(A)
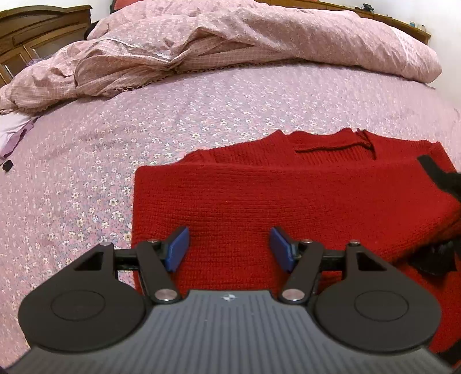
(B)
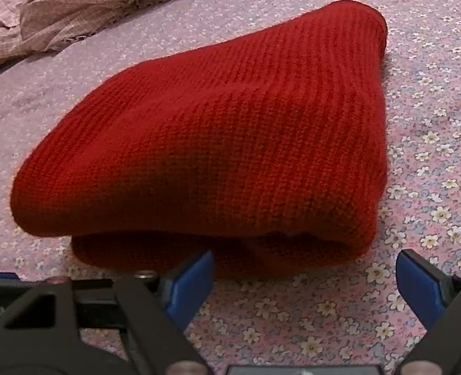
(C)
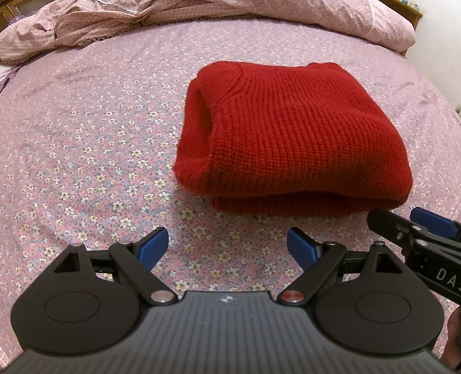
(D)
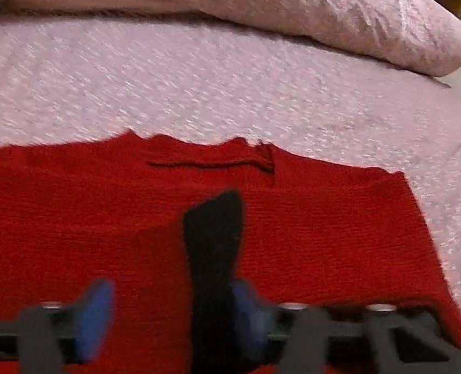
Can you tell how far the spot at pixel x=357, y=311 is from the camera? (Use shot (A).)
Close to 4.7cm.

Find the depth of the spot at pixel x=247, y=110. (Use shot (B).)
That's 17.3cm.

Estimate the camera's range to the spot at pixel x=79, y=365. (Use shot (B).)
Roughly 6.0cm from the viewpoint.

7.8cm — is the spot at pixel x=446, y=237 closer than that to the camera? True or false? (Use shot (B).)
False

